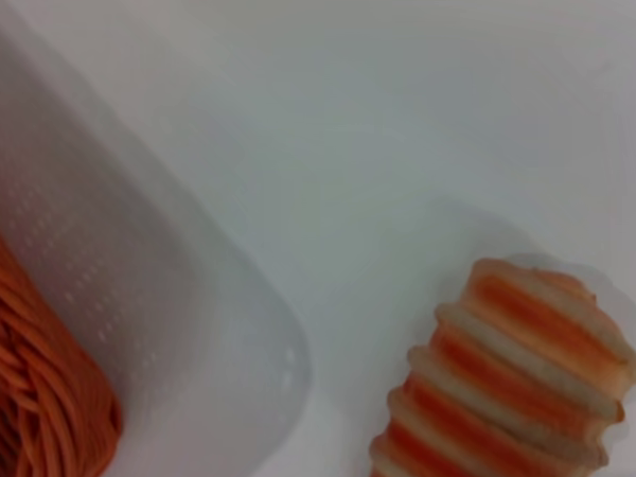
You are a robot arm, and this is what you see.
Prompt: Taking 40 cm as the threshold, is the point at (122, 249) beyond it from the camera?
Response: nope

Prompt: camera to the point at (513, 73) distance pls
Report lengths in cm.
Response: approx. 22.2 cm

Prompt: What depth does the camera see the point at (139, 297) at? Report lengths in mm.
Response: approx. 240 mm

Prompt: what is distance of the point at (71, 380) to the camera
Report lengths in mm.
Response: approx. 152 mm

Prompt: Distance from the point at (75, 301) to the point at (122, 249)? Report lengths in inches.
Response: approx. 1.0 in

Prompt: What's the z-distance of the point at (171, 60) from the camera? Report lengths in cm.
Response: approx. 26.1 cm

